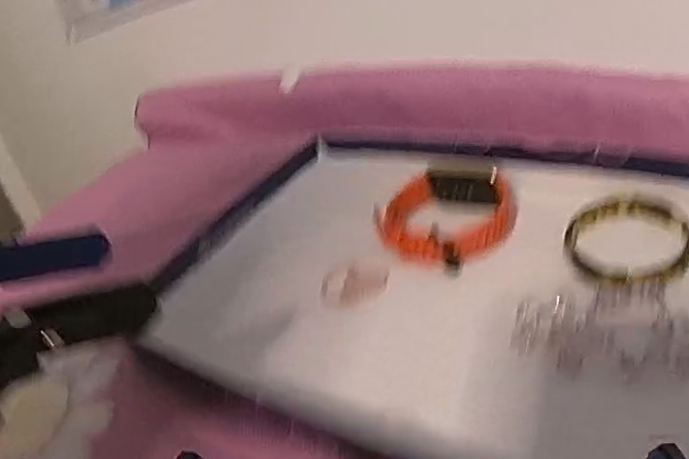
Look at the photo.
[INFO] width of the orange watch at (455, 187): 0.068 metres
